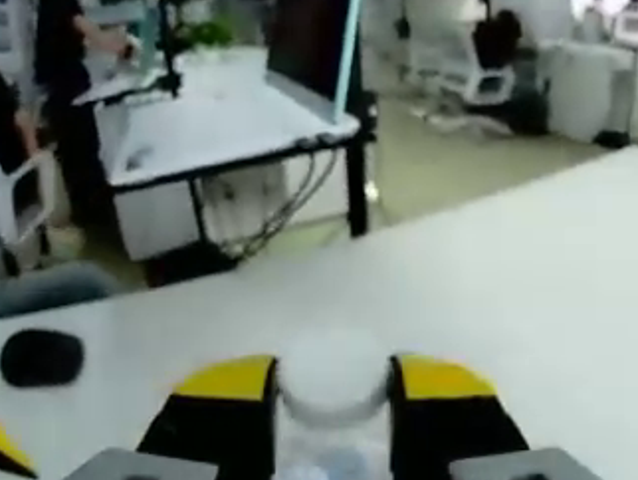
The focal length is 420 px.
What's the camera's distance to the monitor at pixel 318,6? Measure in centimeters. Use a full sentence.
The range from the camera to the monitor at pixel 318,6 is 45.3 cm.
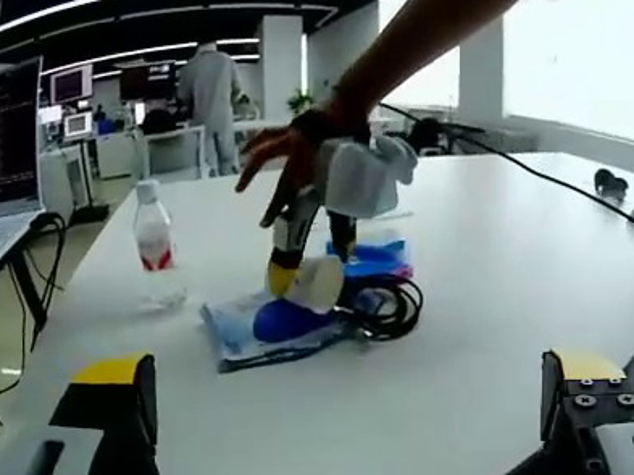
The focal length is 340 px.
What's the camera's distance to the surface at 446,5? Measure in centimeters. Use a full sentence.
The range from the camera to the surface at 446,5 is 23.9 cm.
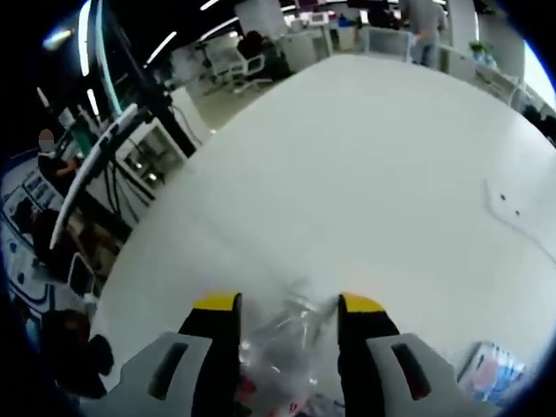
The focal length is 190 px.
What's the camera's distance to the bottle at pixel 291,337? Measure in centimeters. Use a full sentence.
The range from the camera to the bottle at pixel 291,337 is 11.6 cm.
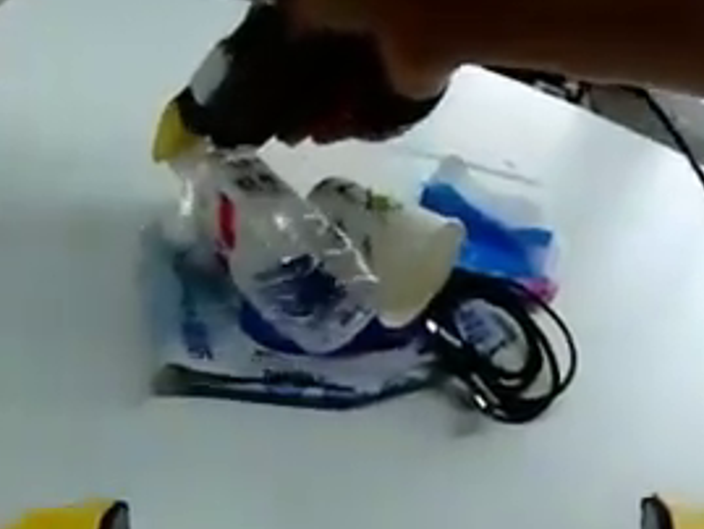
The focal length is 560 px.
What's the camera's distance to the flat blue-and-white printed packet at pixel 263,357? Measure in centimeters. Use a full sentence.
The range from the camera to the flat blue-and-white printed packet at pixel 263,357 is 27.3 cm.
